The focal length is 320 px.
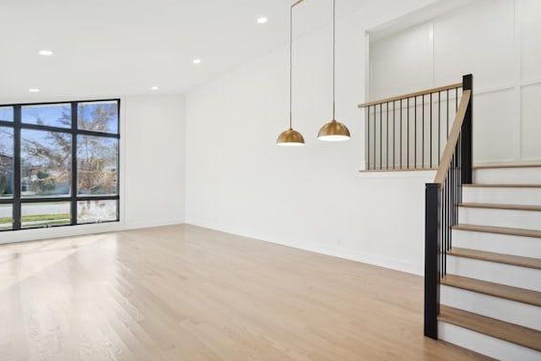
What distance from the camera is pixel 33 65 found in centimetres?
527

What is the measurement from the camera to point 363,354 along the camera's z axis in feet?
7.23

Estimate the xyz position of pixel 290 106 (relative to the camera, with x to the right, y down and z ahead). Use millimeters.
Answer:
(381, -1379, 5852)

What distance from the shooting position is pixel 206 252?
5464 mm

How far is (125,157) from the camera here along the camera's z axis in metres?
8.14

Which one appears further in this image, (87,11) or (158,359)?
(87,11)

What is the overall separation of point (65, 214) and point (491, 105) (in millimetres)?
8520

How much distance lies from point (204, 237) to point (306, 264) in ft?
9.75

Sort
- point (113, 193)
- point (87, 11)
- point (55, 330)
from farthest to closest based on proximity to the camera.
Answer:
point (113, 193), point (87, 11), point (55, 330)

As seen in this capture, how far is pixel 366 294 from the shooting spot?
11.1ft

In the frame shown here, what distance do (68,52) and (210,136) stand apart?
365 centimetres

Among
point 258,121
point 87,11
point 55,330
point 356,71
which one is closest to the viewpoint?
point 55,330

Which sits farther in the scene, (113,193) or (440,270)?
(113,193)

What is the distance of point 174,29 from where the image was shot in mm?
4801

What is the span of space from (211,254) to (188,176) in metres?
4.20

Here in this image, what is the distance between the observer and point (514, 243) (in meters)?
2.52

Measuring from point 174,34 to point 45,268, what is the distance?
3954mm

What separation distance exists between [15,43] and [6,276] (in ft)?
10.3

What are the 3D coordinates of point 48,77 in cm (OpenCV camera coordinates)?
(-396, -184, 583)

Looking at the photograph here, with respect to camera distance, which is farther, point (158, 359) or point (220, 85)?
point (220, 85)

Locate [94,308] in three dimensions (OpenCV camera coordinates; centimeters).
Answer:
(-171, 125, 314)

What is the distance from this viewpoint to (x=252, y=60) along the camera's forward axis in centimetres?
672

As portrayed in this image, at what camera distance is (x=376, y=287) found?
358 cm
